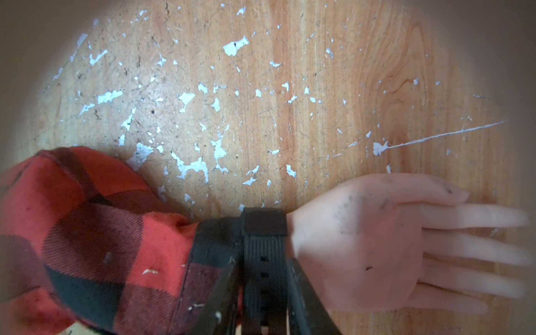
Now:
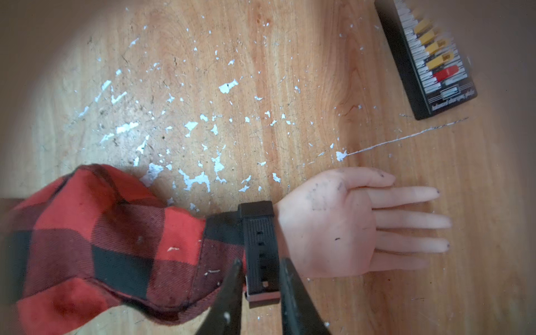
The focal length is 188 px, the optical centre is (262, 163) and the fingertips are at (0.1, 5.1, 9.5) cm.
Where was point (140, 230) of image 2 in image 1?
[111, 242]
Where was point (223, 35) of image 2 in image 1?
out of view
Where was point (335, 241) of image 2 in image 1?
[365, 271]
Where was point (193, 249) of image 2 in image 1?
[175, 275]
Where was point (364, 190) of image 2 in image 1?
[416, 206]
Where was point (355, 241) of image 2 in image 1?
[392, 271]
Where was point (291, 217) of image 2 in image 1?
[310, 238]
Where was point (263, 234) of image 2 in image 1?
[269, 262]
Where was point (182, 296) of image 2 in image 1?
[160, 332]
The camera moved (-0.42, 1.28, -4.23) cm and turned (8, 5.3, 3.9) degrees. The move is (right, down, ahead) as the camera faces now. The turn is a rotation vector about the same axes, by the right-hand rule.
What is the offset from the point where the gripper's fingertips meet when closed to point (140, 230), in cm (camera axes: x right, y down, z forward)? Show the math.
Same point in image 1: (111, 242)
Lens distortion: small
Corrected for the turn = (111, 242) rotated by (-8, -5.3, -3.9) degrees = (73, 297)
Parallax in x = 73 - 140 = -67 px
Pixels from centre = 73 - 262 = -189 px
Depth = (focal length * move right - pixels from centre * move ahead) / parallax = (188 * (-0.42) - (-189) * (-4.23)) / (-67) = (-78.96 - 799.47) / (-67) = -878.43 / (-67) = 13.1 cm
Right of the camera ~ -8.5 cm
Down from the camera ~ 4.4 cm
From the fingertips = (right, down, depth) - fingertips = (-8.5, 4.4, 13.1) - (0.1, 5.1, 9.5) = (-8.6, -0.7, 3.6) cm
Is that point where the fingertips would close? no
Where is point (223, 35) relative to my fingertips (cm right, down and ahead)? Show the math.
Same point in image 1: out of view, so can't triangulate
Depth ~ 20.1 cm
Right of the camera ~ -4.1 cm
Down from the camera ~ -12.8 cm
From the fingertips = (right, down, depth) - fingertips = (-4.1, -12.8, 20.1) - (0.1, 5.1, 9.5) = (-4.2, -17.9, 10.6) cm
Is that point where the fingertips would close? no
